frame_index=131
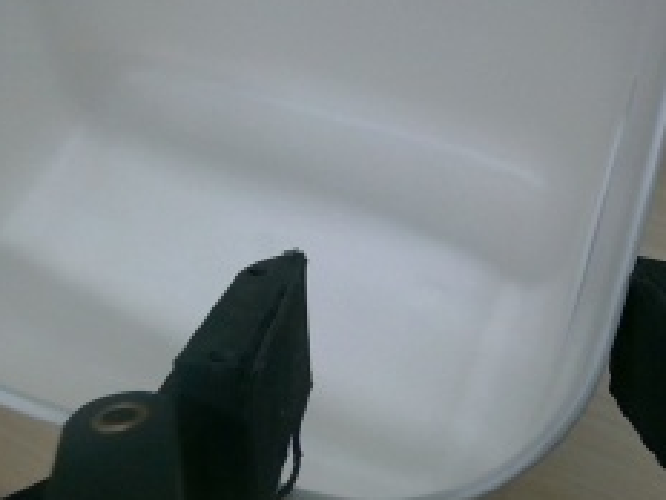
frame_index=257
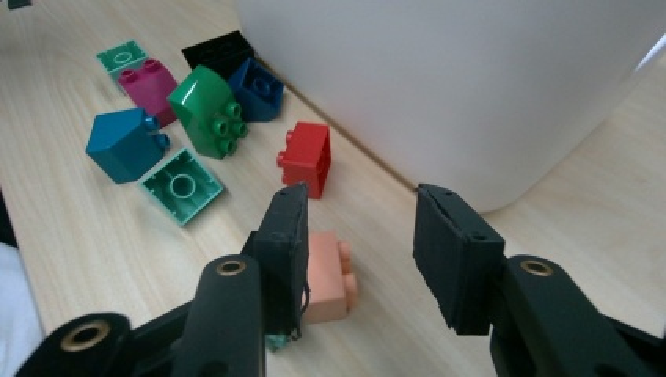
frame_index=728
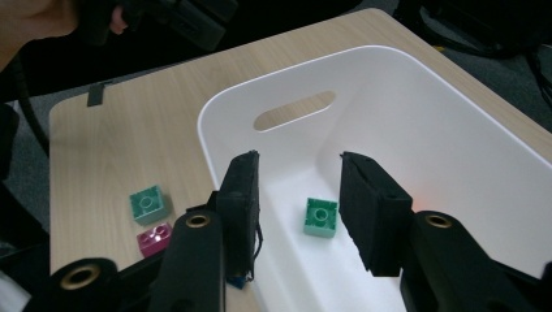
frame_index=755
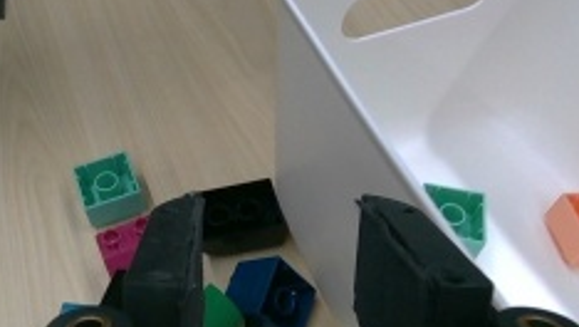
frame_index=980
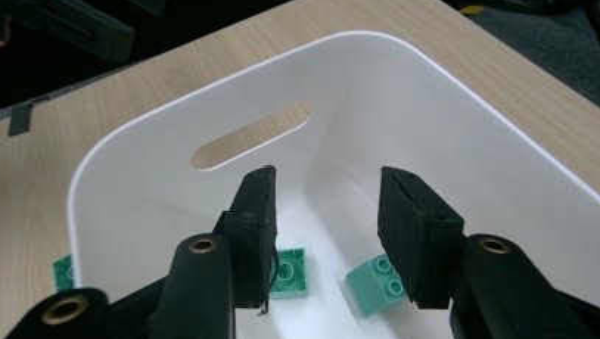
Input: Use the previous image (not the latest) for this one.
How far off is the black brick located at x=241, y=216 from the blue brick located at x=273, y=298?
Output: I'd say 4.9 cm.
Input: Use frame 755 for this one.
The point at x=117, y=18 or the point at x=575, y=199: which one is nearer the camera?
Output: The point at x=575, y=199 sits closer.
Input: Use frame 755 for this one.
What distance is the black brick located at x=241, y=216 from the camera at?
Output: The camera is 27.9 cm from the black brick located at x=241, y=216.
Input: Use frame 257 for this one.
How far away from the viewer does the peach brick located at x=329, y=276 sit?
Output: About 14.2 cm from the camera.
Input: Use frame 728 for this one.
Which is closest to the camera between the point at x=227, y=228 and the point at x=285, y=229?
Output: It looks like the point at x=227, y=228 is nearer.
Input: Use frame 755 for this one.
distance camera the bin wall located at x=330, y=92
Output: I'd estimate 16.8 cm.
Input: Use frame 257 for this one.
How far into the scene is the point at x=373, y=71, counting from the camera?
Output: That's 16.6 cm.
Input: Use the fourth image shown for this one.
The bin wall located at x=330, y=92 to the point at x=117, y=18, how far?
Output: It's about 29.9 cm.
